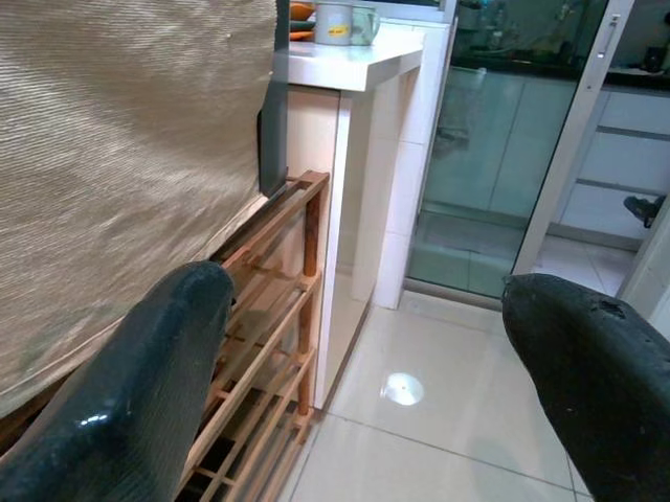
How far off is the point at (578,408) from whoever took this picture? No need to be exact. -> 8 centimeters
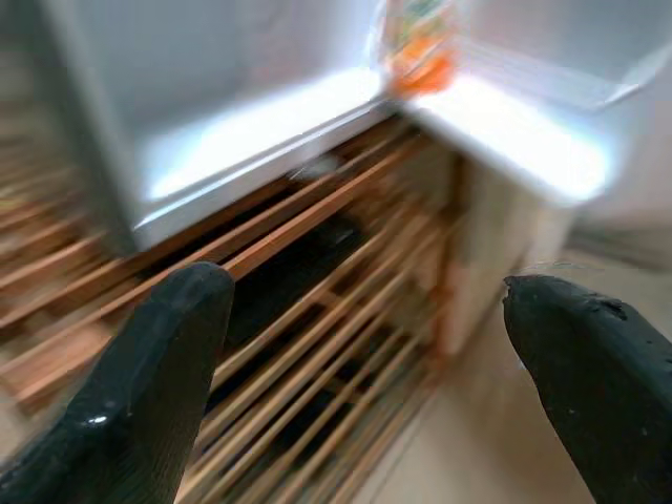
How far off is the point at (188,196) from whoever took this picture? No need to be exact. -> 34 centimeters
